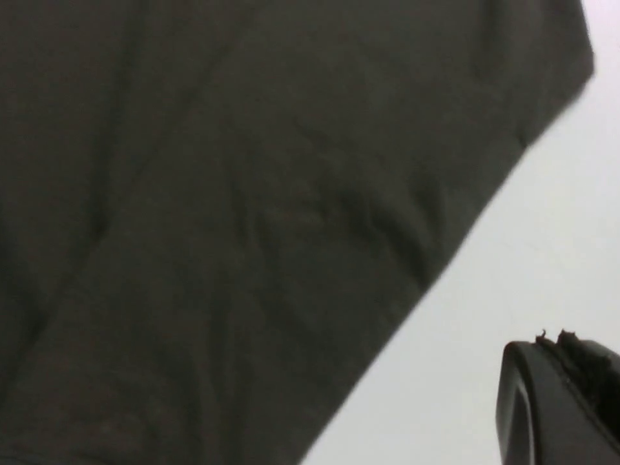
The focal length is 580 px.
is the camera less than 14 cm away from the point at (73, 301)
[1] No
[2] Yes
[1]
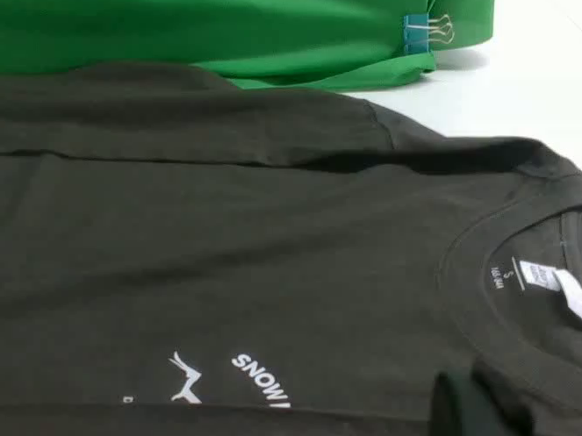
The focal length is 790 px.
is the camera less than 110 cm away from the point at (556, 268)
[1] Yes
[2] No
[1]
